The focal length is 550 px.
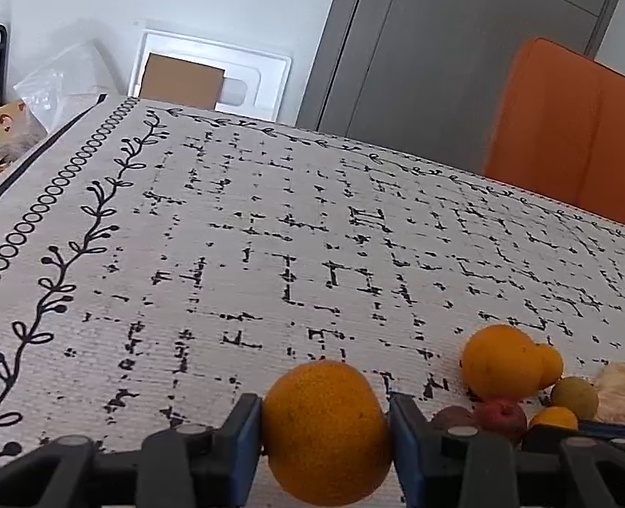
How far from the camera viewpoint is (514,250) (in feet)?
1.268

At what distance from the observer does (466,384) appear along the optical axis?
0.776 ft

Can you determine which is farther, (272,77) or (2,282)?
(272,77)

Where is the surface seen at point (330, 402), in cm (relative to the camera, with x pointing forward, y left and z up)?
(13.0, -0.4, -3.6)

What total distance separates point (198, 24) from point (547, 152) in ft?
3.883

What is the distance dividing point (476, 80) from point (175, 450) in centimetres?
174.6

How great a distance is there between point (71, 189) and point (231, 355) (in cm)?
15.3

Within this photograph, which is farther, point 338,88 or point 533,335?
point 338,88

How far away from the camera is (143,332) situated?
0.215m

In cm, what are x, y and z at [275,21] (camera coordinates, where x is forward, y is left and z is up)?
(153.4, 11.5, 70.1)

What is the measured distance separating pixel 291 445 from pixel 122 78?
1.679m

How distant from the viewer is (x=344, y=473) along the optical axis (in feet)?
0.408

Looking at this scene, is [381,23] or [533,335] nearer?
[533,335]

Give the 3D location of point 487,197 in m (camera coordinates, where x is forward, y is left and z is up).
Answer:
(0.473, -0.158, 0.052)

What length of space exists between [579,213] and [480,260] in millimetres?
246

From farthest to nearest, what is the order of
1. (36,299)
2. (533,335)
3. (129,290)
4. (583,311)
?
(583,311)
(533,335)
(129,290)
(36,299)

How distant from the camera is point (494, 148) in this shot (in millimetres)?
683

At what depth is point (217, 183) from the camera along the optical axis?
34.9 centimetres

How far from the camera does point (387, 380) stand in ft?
0.766

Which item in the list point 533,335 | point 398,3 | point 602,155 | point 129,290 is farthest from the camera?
point 398,3

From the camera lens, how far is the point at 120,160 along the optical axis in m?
0.341

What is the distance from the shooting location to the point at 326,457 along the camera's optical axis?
0.408 feet

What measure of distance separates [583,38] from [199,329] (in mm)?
1807
